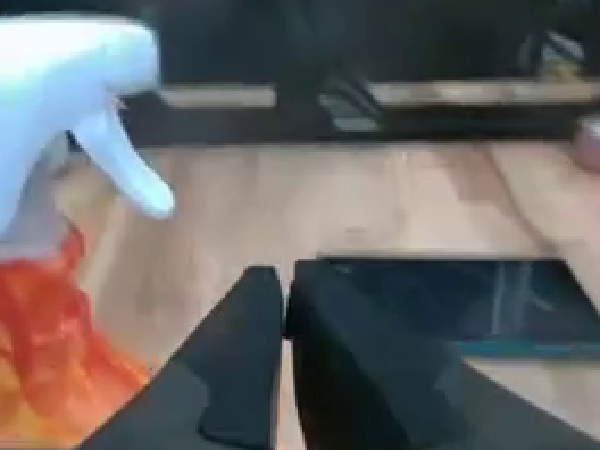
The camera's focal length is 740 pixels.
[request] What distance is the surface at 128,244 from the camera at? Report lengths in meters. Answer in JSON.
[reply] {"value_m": 0.598}
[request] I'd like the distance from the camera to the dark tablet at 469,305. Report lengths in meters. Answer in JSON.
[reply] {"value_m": 0.528}
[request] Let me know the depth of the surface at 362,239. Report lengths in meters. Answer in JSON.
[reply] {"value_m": 0.613}
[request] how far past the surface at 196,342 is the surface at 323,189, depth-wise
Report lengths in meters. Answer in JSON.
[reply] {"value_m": 0.610}
